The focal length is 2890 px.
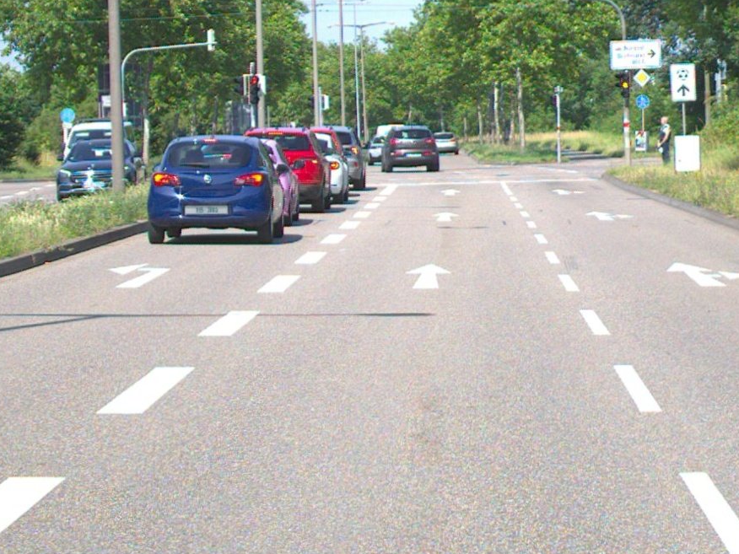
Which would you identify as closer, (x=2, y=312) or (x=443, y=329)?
(x=443, y=329)

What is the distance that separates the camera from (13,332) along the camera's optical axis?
22193mm

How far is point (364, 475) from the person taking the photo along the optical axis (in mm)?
13198

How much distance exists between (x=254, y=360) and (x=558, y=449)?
19.0 ft

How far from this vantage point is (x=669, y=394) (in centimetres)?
1688

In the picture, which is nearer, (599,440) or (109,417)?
(599,440)

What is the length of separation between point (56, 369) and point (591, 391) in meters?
3.75

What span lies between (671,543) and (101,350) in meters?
9.98

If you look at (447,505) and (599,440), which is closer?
(447,505)

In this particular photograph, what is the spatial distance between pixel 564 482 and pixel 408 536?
1.78 metres

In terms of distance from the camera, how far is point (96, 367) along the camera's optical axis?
18755mm

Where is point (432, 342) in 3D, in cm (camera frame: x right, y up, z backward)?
(46, -48, -2112)

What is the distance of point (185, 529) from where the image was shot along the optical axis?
37.3 feet

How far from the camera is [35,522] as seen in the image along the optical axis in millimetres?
11614

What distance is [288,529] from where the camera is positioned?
11424mm

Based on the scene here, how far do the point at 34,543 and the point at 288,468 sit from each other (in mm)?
2649

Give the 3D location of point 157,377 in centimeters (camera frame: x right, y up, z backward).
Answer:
(-132, -62, -1818)

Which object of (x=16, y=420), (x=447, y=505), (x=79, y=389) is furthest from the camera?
(x=79, y=389)

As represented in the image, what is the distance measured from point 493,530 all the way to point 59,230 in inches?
925

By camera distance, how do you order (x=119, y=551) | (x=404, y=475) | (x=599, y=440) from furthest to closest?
1. (x=599, y=440)
2. (x=404, y=475)
3. (x=119, y=551)

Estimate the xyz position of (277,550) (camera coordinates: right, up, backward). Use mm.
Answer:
(-341, -1017, -10876)

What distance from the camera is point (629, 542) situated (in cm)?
1096

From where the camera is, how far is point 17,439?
14.6 metres
